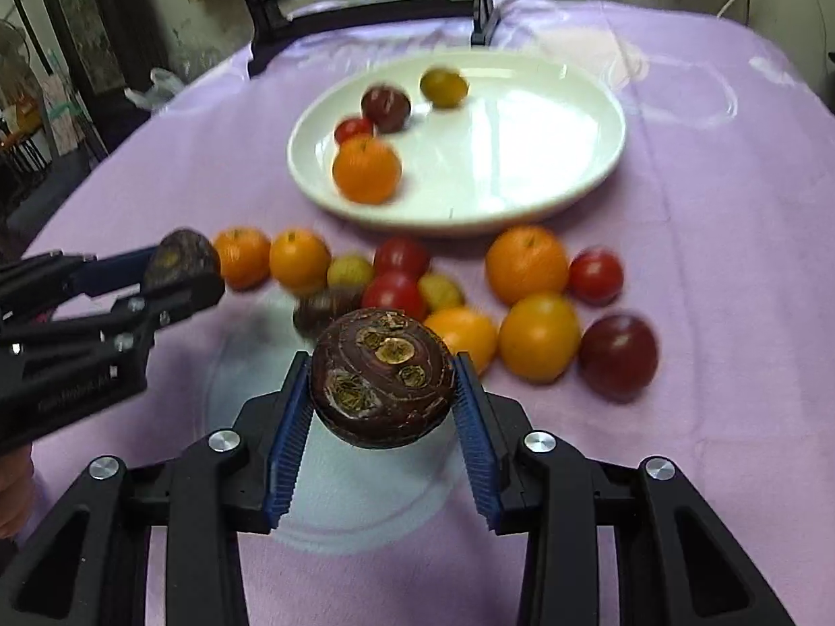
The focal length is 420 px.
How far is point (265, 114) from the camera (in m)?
0.439
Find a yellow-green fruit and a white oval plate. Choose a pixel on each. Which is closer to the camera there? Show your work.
Yellow-green fruit: pixel (349, 271), depth ≈ 22.6 cm
White oval plate: pixel (536, 132), depth ≈ 30.0 cm
Depths: 22.6 < 30.0
Closer to the camera: yellow-green fruit
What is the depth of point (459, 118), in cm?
33.4
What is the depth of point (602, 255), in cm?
19.1
